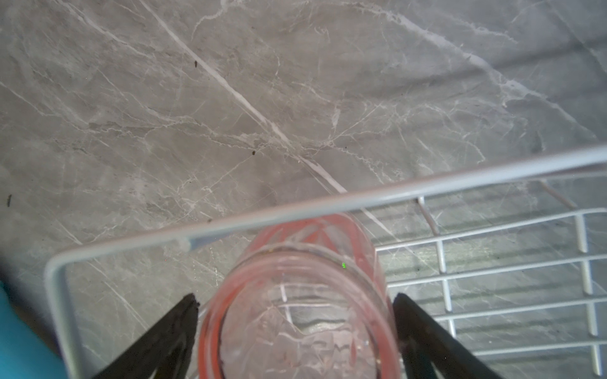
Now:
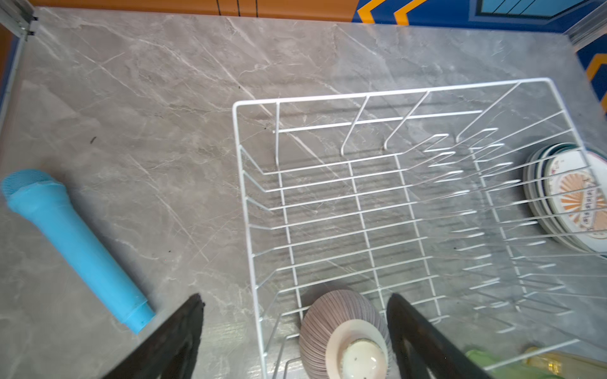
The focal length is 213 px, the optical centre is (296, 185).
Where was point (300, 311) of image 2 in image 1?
out of view
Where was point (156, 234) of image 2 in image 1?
[118, 337]
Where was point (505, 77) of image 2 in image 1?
out of view
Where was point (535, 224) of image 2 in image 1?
out of view
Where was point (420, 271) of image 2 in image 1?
out of view
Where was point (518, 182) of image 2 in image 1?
out of view
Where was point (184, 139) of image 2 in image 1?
[123, 188]
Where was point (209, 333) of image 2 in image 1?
out of view
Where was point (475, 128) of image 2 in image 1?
out of view
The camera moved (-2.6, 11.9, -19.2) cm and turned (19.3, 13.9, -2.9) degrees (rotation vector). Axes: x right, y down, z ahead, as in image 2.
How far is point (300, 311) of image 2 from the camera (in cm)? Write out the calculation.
Match in image 1: out of view, so can't triangulate
Estimated depth ≈ 29.0 cm
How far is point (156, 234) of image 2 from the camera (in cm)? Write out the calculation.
Match in image 1: (118, 337)
Lens distortion: small, but non-square pixels can throw off triangulation
Estimated depth ≈ 29.5 cm
